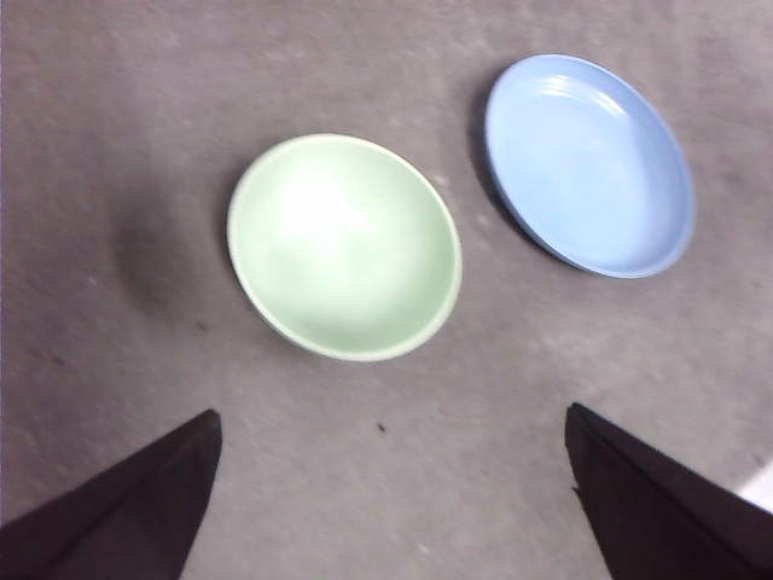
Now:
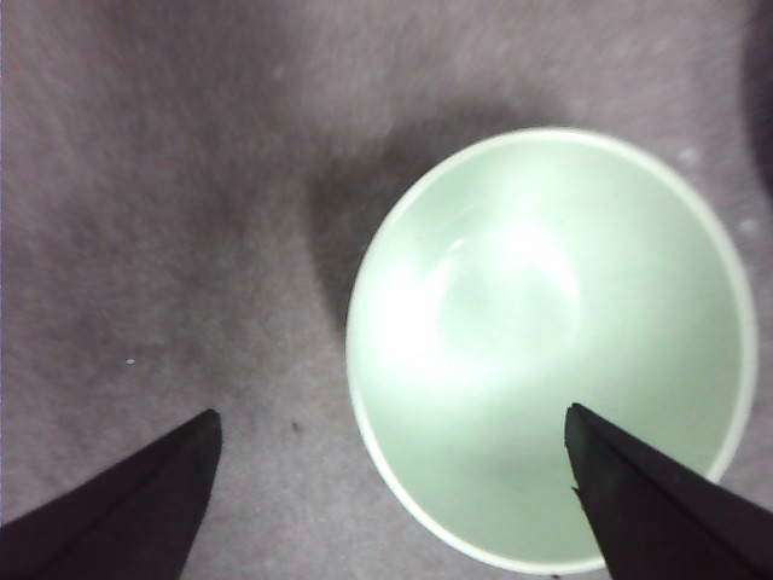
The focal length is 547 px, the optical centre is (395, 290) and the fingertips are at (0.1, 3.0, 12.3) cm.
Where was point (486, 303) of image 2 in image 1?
[316, 251]
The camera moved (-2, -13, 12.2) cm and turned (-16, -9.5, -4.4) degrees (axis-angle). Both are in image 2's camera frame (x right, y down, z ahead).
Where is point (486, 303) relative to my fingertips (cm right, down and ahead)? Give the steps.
Same point in image 1: (316, 251)
Lens distortion: small
With the camera's turn undone = (316, 251) rotated by (16, 9.5, 4.4) degrees = (415, 88)
Shift in y = 88 − 303 = -215 px
Pixels from centre = 88 − 290 = -202 px
Depth = (focal length × move down − pixels from centre × move ahead) ÷ shift = (547 × (-13) − (-202) × 12.2) ÷ (-215) = (-7111 − (-2464.4)) ÷ (-215) = -4646.6 ÷ (-215) = 21.6 cm
Right of the camera = (x − centre x) × depth ÷ focal length = (486 − 395) × 21.6 ÷ 547 = 3.6 cm
Down from the camera = (y − centre y) × depth ÷ focal length = (303 − 290) × 21.6 ÷ 547 = 0.5 cm
From the fingertips = (right, down, depth) − fingertips = (3.6, 0.5, 21.6) − (0.1, 3.0, 12.3) = (3.5, -2.5, 9.3) cm
Between the fingers? no
